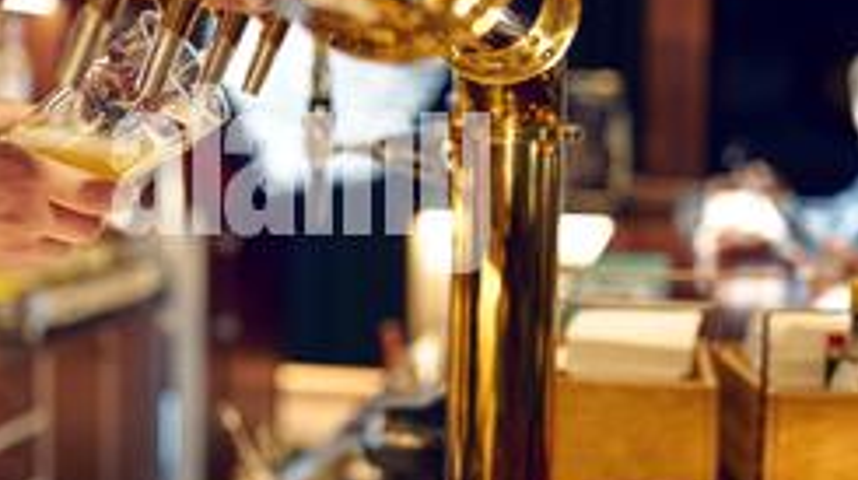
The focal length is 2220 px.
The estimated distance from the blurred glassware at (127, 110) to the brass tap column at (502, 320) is 0.3 meters.
